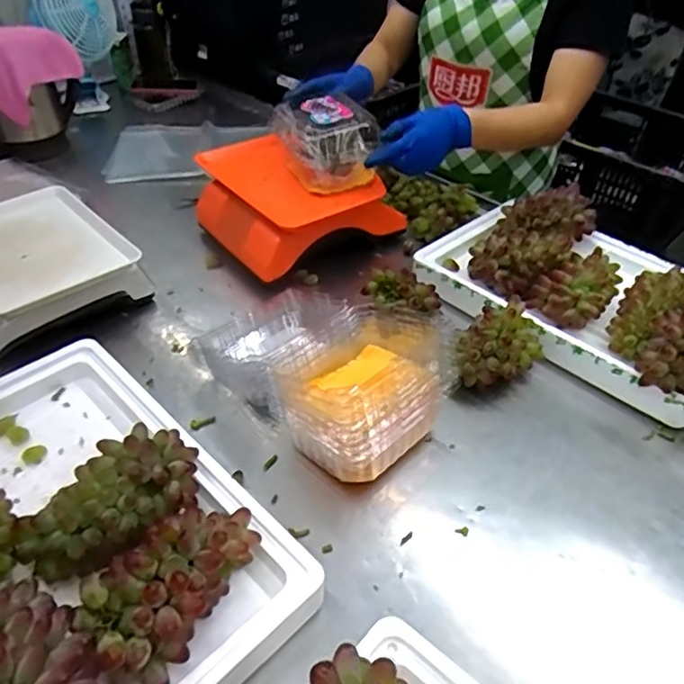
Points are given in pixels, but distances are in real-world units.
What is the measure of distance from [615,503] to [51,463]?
2.037ft

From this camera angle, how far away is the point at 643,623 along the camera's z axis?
1.821 ft

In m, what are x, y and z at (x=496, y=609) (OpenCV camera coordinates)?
(0.146, 0.254, 0.559)

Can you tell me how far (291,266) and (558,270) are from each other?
399mm

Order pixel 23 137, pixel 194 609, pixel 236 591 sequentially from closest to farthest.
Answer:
pixel 194 609 → pixel 236 591 → pixel 23 137

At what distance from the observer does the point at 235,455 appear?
2.242 ft

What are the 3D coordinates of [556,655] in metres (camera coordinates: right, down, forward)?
(0.192, 0.280, 0.527)

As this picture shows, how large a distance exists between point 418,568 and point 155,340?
479 millimetres

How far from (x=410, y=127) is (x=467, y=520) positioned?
563 mm

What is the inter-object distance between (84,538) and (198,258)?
1.797 feet

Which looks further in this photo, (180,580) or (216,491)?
(216,491)

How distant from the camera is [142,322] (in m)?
0.858

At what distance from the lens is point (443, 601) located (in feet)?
1.853

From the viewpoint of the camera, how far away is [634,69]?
2031 mm

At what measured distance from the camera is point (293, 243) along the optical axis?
883 mm

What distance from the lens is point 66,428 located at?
67.8cm

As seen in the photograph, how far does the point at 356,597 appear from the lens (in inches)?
22.17

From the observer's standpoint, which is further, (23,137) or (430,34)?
(23,137)

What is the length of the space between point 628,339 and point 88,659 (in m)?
0.708

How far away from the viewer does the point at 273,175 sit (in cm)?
94.0

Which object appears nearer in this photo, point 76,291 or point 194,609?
point 194,609

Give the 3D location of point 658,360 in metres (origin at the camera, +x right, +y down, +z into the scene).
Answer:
(0.378, 0.022, 0.705)

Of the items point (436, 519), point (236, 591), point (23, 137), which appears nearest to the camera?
point (236, 591)
